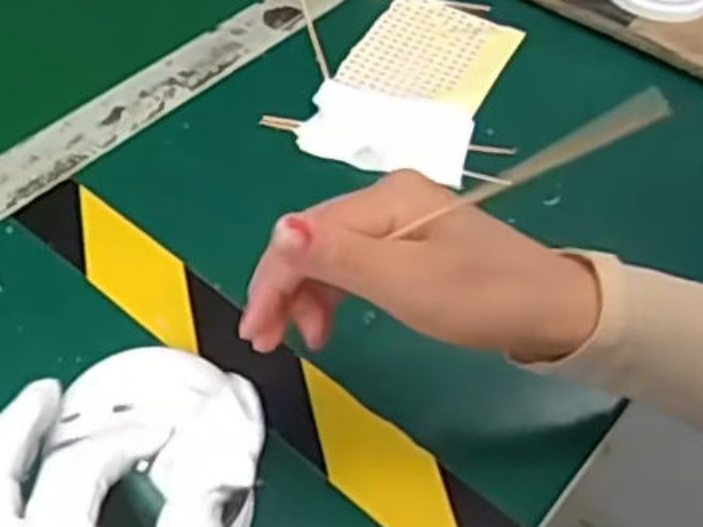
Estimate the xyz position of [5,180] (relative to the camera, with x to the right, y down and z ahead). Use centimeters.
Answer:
(-18.9, -4.6, 49.8)

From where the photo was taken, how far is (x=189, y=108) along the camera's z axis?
0.54 meters

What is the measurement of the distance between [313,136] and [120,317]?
160mm

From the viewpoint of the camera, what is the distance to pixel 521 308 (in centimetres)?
32.3

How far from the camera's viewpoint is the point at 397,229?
1.034 feet

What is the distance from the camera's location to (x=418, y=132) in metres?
0.54

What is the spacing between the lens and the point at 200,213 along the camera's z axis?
48.5 cm

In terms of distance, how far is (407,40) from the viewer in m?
0.60

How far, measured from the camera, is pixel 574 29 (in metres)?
0.62

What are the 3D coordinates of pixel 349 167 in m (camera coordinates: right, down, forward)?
(-0.001, -0.055, 0.520)

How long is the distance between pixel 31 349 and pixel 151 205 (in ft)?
0.33

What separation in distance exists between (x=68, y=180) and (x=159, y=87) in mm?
92

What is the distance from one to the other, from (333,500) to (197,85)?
280mm

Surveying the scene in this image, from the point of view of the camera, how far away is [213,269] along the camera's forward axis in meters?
0.47

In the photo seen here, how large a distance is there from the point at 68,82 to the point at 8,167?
1.475ft

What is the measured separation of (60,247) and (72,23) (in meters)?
0.48

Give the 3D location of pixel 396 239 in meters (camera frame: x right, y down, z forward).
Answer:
(0.015, -0.009, 0.317)

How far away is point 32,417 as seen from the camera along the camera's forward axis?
0.31 m

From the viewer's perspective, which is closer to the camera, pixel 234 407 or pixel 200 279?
pixel 234 407
